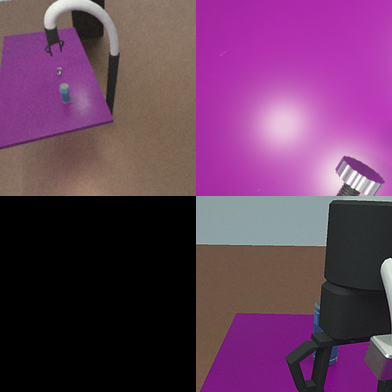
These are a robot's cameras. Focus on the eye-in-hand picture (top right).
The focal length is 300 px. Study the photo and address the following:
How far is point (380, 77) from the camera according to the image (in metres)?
0.234

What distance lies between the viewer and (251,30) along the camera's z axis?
262 mm

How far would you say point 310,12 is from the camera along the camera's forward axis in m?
0.248

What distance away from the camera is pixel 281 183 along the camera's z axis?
25.9cm

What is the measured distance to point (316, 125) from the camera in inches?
9.79
